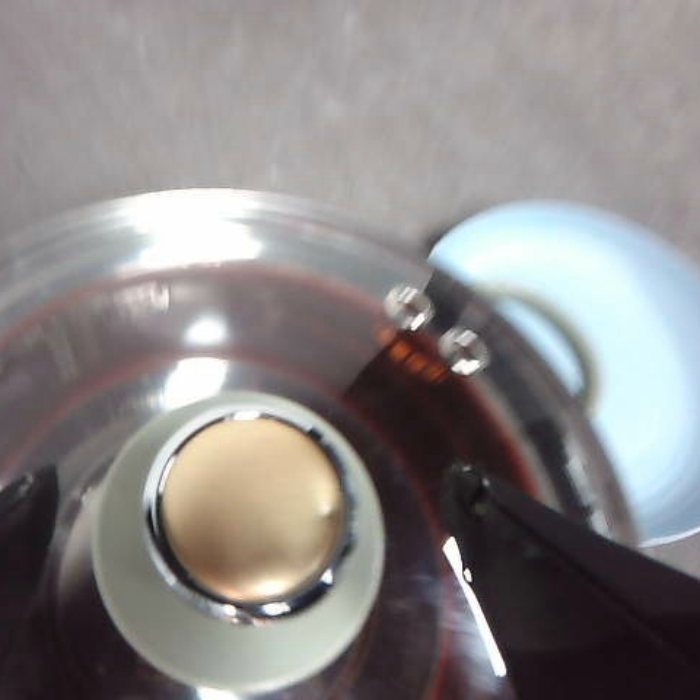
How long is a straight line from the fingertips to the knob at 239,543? Approx. 1.4 cm.
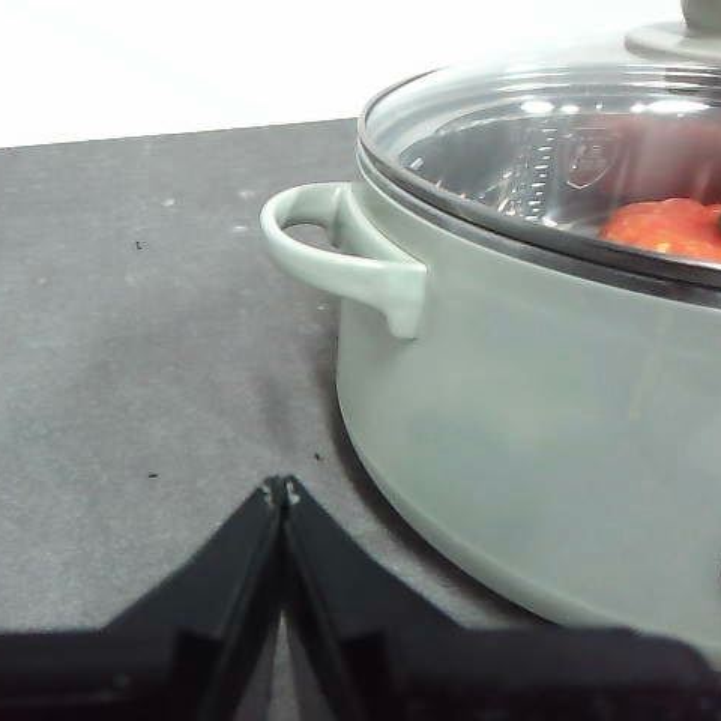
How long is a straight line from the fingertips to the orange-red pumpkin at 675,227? Approx. 20.3 cm.
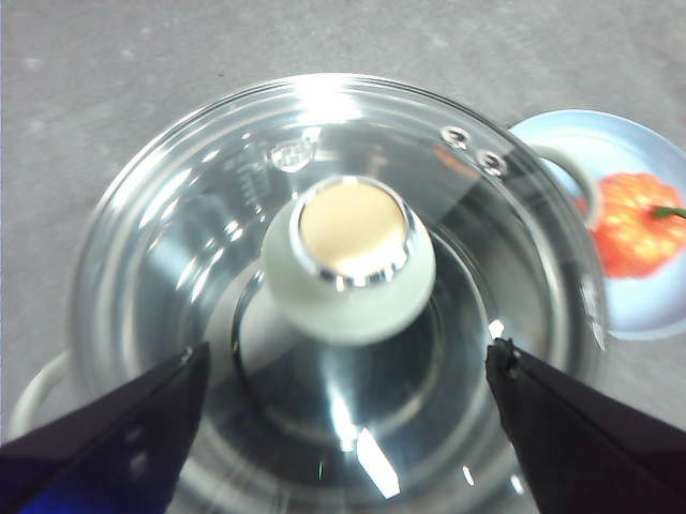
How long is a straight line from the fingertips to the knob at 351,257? Approx. 4.8 cm.
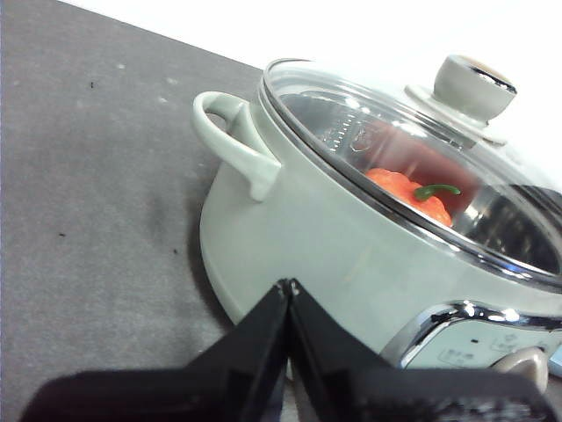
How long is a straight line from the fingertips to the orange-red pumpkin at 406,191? Approx. 18.4 cm.
